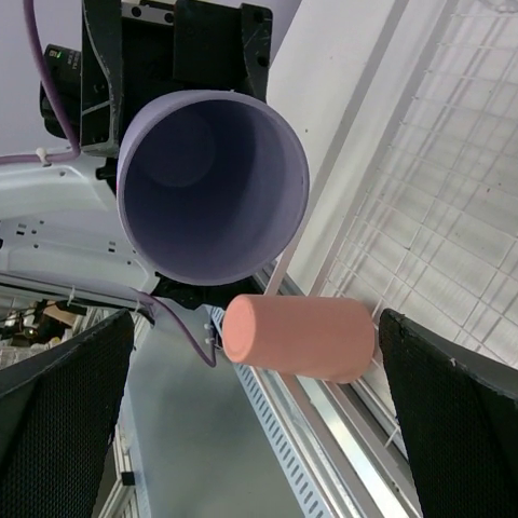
- side shift to align with the pink cup at pixel [313, 337]: right by 5.1cm
- the pink cup at pixel [313, 337] observed depth: 38.2cm
